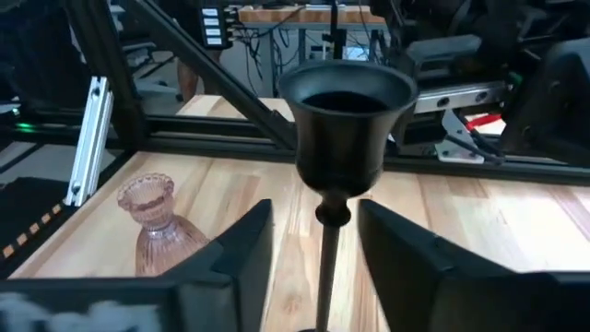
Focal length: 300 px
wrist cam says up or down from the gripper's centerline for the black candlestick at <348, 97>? up
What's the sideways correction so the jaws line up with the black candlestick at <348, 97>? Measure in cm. right 0.3
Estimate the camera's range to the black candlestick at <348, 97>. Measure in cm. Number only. 7.5
